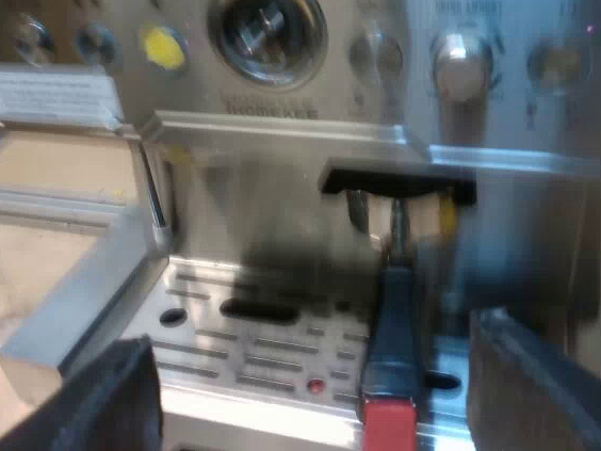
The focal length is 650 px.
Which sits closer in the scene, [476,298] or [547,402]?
[547,402]

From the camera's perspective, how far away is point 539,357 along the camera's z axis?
92 mm

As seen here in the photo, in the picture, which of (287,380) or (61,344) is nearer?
(287,380)

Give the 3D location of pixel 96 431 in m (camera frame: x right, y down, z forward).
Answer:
(-0.028, 0.028, 0.090)

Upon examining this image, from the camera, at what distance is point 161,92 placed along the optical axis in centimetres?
26.4

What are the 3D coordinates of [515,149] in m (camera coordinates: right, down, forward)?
(0.079, -0.028, 0.240)

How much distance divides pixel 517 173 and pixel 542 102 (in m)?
0.029

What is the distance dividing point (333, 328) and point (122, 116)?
8.03 inches

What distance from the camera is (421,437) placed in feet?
1.139

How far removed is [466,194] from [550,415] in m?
0.239

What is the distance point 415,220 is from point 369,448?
114 millimetres

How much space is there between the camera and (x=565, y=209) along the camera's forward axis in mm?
372

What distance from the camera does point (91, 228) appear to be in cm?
61.5

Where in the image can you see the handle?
(391, 322)

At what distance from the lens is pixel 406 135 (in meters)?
0.248

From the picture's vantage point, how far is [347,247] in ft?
1.435

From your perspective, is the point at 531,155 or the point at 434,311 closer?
the point at 531,155

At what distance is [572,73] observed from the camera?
21.8 centimetres
